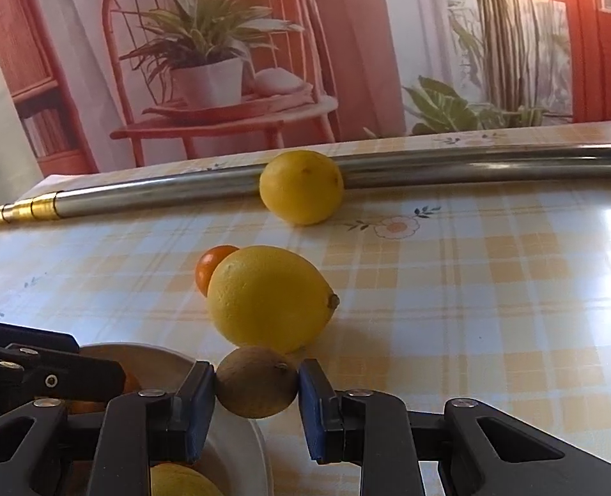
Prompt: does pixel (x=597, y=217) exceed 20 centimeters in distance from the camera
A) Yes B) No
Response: A

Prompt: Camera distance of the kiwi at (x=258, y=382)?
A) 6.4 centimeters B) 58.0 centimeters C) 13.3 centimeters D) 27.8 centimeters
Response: C

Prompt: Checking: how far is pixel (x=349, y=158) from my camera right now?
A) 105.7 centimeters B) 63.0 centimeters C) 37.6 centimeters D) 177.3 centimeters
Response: C

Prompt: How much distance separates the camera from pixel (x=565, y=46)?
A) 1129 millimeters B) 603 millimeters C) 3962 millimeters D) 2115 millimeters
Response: B

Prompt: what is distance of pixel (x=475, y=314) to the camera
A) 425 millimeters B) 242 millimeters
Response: B

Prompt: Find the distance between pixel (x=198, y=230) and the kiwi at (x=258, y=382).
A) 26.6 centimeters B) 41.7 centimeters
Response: A

